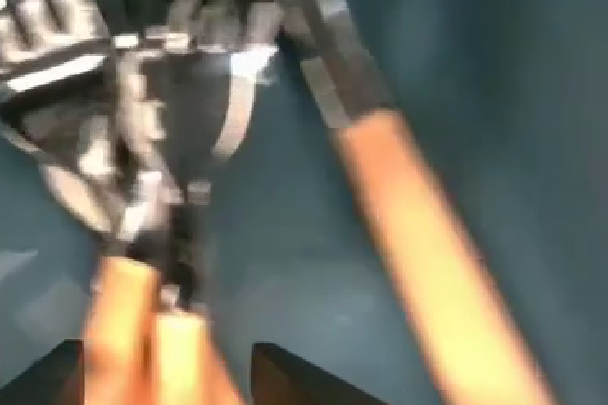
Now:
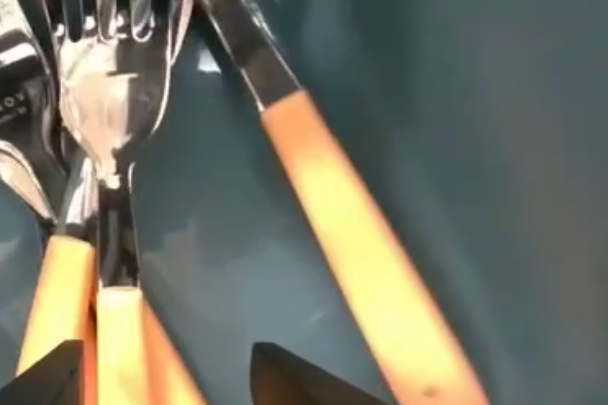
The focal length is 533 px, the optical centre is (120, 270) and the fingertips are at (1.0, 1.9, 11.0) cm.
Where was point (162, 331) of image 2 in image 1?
[223, 365]
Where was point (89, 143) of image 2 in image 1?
[154, 159]
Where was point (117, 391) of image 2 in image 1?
out of view
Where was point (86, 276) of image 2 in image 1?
[143, 300]
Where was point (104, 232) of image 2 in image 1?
[166, 254]
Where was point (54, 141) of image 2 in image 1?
[116, 156]
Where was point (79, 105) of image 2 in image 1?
[145, 119]
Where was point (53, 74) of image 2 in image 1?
[117, 86]
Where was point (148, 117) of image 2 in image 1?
[220, 133]
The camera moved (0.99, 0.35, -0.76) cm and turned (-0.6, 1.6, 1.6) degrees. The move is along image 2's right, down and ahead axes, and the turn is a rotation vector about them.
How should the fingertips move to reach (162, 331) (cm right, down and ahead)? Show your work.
Same point in image 1: (223, 365)
Lens distortion: small
With the camera's turn undone = (223, 365) rotated by (0.6, -1.6, -1.6) degrees = (210, 356)
Disparity in x = 210 - 162 = 48 px
Pixels from centre = 210 - 120 = 90 px
Depth = (focal length × move right - pixels from centre × move ahead) / disparity = (533 × 0.99 - 90 × (-0.76)) / 48 = (527.67 - (-68.4)) / 48 = 596.07 / 48 = 12.4 cm
Right of the camera = (x - centre x) × depth / focal length = (162 - 120) × 12.4 / 533 = 1.0 cm
Down from the camera = (y - centre y) × depth / focal length = (331 - 270) × 12.4 / 533 = 1.4 cm
Offset = (right, down, depth) - fingertips = (1.0, 1.4, 12.4) - (1.0, 1.9, 11.0) = (0.0, -0.5, 1.4) cm
Between the fingers? no
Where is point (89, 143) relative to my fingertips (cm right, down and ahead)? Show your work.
Same point in image 1: (154, 159)
Lens distortion: small
With the camera's turn undone = (154, 159) rotated by (0.6, -1.6, -1.6) degrees = (136, 153)
Disparity in x = 136 - 89 = 47 px
Pixels from centre = 136 - 120 = 16 px
Depth = (focal length × move right - pixels from centre × move ahead) / disparity = (533 × 0.99 - 16 × (-0.76)) / 47 = (527.67 - (-12.16)) / 47 = 539.83 / 47 = 11.5 cm
Right of the camera = (x - centre x) × depth / focal length = (89 - 120) × 11.5 / 533 = -0.7 cm
Down from the camera = (y - centre y) × depth / focal length = (143 - 270) × 11.5 / 533 = -2.7 cm
Offset = (right, down, depth) - fingertips = (-0.7, -2.7, 11.5) - (1.0, 1.9, 11.0) = (-1.7, -4.6, 0.5) cm
Between the fingers? no
